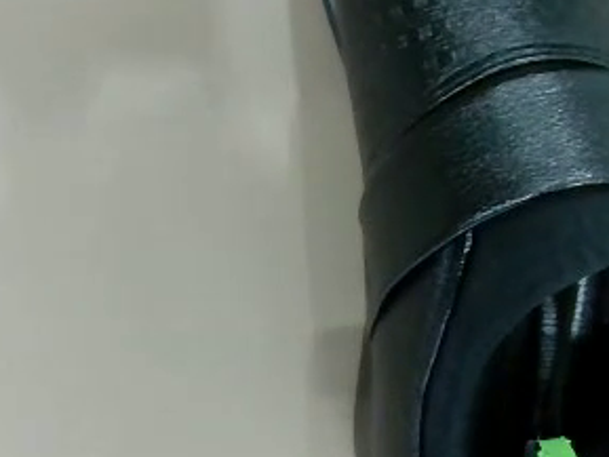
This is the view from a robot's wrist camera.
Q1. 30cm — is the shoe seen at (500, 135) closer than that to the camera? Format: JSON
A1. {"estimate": true}

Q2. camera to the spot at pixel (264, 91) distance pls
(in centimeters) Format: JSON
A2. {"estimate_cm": 19.9}

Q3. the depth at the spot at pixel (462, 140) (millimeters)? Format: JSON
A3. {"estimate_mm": 130}

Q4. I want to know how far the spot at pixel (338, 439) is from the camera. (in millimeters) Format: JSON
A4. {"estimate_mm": 233}

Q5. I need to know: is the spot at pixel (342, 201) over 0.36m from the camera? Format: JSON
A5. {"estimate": false}

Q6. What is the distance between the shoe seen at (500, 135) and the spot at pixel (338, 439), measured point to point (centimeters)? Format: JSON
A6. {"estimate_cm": 13.6}

